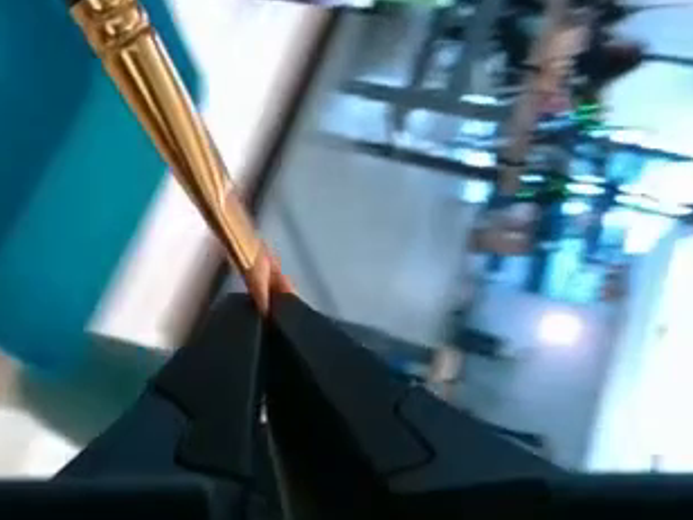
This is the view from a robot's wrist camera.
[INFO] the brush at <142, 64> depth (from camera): 8.5 centimeters
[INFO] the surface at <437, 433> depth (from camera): 6.9 centimeters
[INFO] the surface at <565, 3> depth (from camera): 367.9 centimeters
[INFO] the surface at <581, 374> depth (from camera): 441.7 centimeters
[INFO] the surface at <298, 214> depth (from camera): 340.6 centimeters
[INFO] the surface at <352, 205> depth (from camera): 420.8 centimeters
